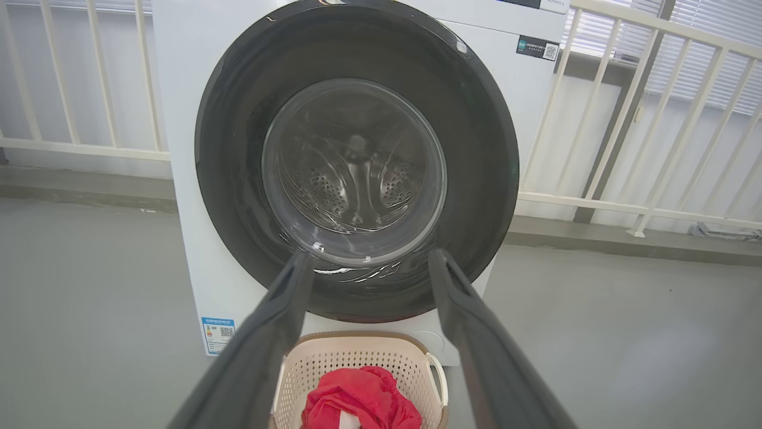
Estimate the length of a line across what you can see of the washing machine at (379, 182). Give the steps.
Real size ≈ 55.5 cm
Opposite edges: (174, 182), (517, 182)
Size in the image = 517 − 174 = 343 px
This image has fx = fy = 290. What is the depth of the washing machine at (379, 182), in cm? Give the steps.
Distance from the camera = focal length × real size / size in the image = 290 × 55.5 / 343 = 46.9 cm
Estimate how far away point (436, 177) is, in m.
0.499
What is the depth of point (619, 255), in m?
1.557
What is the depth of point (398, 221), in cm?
57.5
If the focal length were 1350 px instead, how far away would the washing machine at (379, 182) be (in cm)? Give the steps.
Distance from the camera = focal length × real size / size in the image = 1350 × 55.5 / 343 = 218.4 cm
